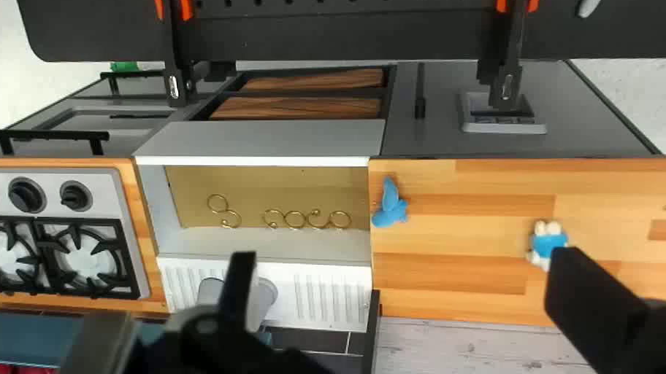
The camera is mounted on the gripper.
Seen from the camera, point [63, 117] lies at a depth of 100.8 centimetres.
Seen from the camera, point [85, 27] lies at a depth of 50.0 centimetres.
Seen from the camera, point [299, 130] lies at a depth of 81.2 centimetres.
